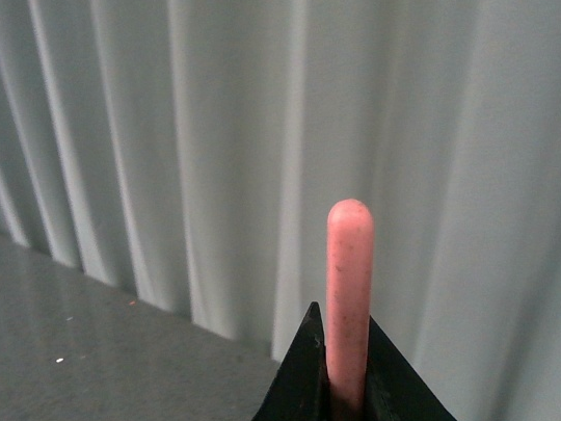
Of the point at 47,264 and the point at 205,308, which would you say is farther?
the point at 47,264

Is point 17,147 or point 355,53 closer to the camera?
point 355,53

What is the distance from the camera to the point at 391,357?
7.7 cm

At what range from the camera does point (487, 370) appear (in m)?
0.450

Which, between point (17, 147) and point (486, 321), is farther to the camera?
point (17, 147)

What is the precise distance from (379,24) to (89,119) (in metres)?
0.464

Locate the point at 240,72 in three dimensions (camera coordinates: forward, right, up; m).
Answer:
(0.479, -0.046, 0.158)

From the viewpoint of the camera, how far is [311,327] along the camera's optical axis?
0.086 metres

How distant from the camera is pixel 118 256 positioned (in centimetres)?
75.7

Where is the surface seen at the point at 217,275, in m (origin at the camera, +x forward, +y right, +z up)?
(0.623, -0.094, -0.099)

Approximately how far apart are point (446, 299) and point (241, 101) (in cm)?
32.3

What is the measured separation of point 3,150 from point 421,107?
2.601 feet

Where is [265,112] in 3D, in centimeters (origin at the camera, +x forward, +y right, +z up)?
(49.5, -1.8, 11.6)

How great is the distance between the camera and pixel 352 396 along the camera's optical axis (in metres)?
0.073

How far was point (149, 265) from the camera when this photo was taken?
27.19 inches

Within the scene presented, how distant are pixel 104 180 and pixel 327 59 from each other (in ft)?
1.465

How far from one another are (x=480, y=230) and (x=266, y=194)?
0.271 m

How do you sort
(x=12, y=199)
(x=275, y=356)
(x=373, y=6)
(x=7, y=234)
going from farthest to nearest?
(x=7, y=234)
(x=12, y=199)
(x=275, y=356)
(x=373, y=6)

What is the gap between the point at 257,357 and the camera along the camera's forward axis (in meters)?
0.622

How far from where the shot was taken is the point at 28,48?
66.3 cm

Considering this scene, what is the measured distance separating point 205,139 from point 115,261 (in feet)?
1.210

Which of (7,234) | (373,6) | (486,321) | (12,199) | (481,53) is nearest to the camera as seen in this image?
(481,53)

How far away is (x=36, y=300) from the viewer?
30.03 inches
